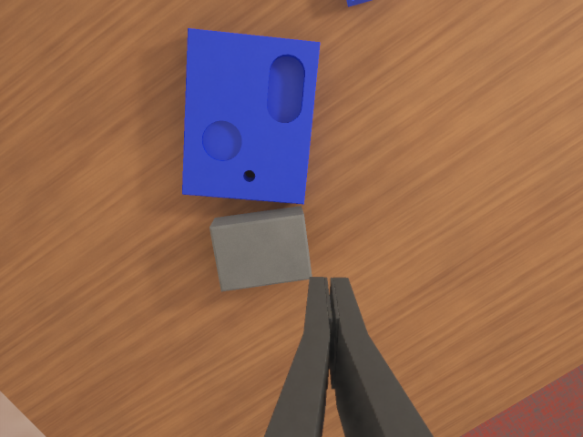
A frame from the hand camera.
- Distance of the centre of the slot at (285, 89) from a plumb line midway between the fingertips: 76 millimetres
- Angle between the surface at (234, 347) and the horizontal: 0 deg
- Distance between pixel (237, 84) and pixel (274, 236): 95 millimetres
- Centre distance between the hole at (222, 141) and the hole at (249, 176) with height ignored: 27 millimetres
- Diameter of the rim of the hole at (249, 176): 8 millimetres
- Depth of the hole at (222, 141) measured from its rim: 3 millimetres
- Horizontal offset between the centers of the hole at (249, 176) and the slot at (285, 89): 57 millimetres
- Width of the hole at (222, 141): 25 millimetres
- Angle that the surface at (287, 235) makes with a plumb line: 90 deg
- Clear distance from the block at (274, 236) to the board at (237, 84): 5 millimetres
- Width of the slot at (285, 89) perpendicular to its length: 22 millimetres
